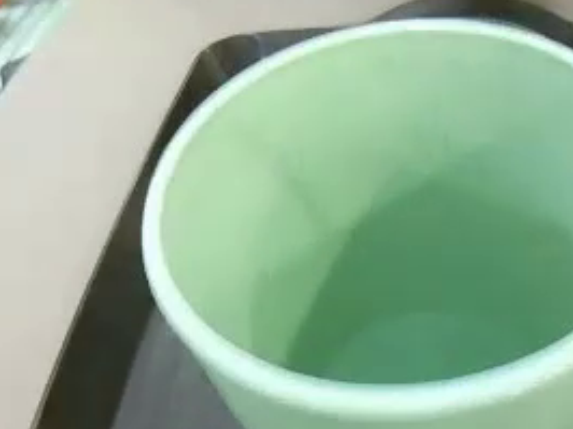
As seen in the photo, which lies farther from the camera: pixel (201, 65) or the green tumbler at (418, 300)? pixel (201, 65)
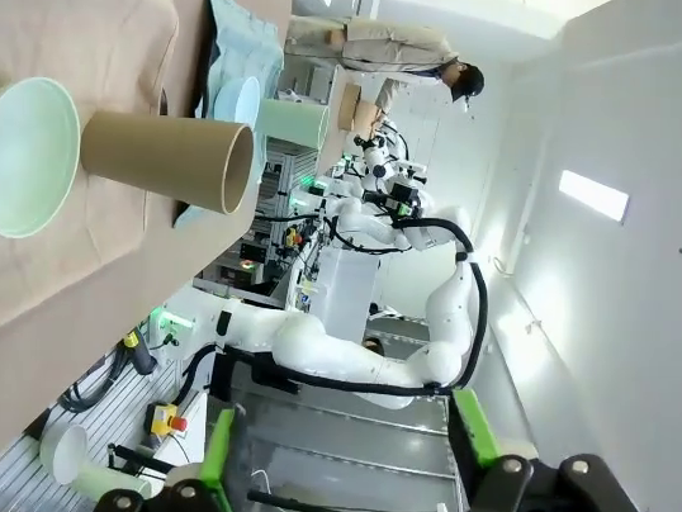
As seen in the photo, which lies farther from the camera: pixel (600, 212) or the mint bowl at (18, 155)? pixel (600, 212)
